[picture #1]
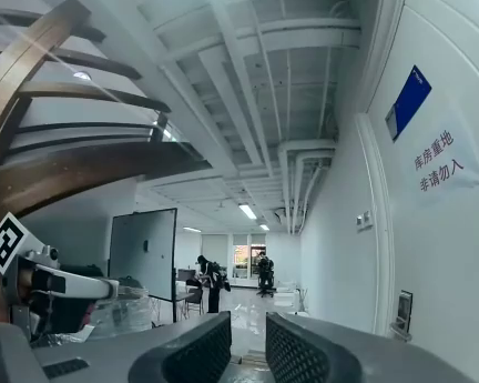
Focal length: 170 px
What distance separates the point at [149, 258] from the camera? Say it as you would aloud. Five feet.
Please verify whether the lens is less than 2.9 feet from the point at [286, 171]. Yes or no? No.
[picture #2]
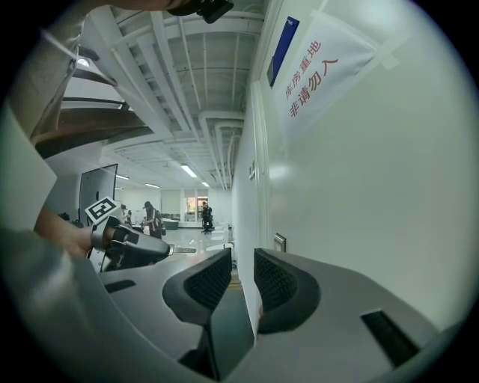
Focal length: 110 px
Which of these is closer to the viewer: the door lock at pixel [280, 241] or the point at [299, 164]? The point at [299, 164].
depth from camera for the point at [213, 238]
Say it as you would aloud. Twelve feet.
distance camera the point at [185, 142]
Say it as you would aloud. Six feet.
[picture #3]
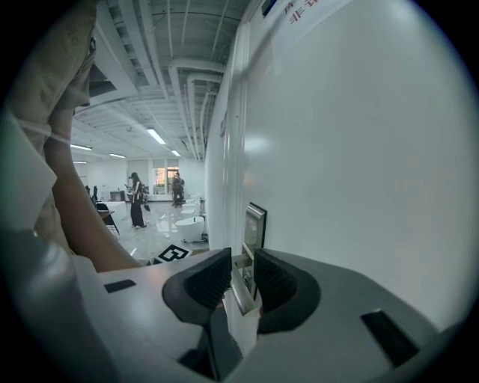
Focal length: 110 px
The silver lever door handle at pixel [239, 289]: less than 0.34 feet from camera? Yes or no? No.
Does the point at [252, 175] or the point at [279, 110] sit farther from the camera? The point at [252, 175].
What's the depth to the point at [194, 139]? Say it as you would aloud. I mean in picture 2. Six feet.
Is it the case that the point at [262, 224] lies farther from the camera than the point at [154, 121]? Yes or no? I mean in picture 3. No.
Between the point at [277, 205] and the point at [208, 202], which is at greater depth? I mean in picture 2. The point at [208, 202].
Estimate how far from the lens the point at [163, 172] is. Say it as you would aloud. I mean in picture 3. Eleven feet.
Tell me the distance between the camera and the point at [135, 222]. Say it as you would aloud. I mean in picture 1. Six feet.
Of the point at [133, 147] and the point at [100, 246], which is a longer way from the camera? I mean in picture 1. The point at [100, 246].
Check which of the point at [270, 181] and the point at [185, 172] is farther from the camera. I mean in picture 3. The point at [185, 172].
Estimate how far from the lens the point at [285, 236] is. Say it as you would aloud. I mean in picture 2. One foot.
